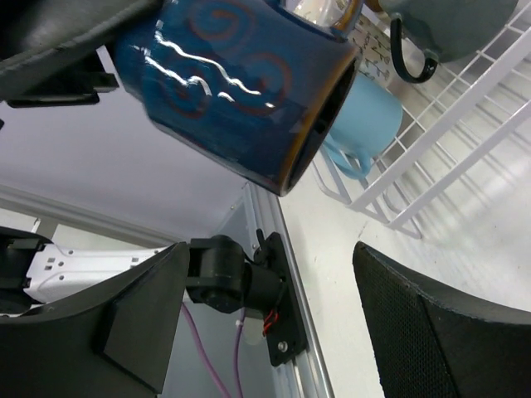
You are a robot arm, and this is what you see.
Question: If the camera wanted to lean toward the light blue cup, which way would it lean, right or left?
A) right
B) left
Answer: A)

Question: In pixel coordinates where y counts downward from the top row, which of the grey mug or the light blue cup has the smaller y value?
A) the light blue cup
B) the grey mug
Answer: B)

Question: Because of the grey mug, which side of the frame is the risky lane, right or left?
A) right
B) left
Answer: A)

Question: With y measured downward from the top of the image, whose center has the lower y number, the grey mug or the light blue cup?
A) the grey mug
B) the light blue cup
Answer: A)

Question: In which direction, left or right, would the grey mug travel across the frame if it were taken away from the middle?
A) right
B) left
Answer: A)

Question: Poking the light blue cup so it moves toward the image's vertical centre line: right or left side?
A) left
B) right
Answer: B)

